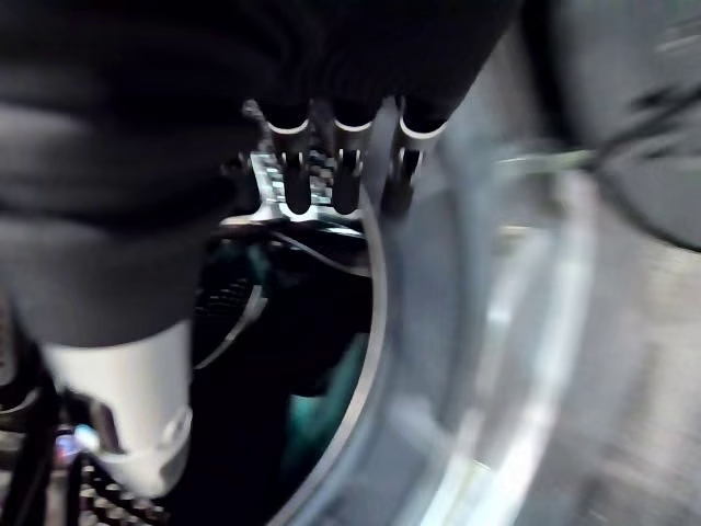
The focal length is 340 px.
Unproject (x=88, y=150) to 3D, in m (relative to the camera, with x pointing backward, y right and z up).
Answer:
(-0.043, -0.032, 0.016)

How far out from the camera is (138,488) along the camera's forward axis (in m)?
0.09

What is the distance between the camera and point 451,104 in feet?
0.27

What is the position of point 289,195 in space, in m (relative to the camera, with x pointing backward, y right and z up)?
(-0.151, -0.023, 0.038)

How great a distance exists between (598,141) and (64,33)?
238 millimetres

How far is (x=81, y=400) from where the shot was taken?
0.218ft

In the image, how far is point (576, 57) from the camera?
0.19m

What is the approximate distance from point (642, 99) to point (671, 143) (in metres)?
0.03

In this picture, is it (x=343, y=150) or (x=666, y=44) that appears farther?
(x=666, y=44)

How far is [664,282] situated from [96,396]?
0.825 feet

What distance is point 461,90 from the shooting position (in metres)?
0.08

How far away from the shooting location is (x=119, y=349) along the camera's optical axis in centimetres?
6.1

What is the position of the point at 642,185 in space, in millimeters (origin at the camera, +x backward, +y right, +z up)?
(-188, 164, 53)

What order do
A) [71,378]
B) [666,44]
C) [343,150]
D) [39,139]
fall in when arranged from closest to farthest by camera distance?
1. [39,139]
2. [71,378]
3. [343,150]
4. [666,44]

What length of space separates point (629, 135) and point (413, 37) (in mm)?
199

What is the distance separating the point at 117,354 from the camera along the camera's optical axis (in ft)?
0.20

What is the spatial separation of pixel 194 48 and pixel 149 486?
0.319ft

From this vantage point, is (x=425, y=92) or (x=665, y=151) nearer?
(x=425, y=92)

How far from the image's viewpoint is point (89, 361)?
0.200 ft

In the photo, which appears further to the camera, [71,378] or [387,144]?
[387,144]

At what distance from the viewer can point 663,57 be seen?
0.18 m

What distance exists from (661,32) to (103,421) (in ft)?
0.96

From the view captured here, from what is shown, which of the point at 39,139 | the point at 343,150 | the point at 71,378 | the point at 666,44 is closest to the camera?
the point at 39,139
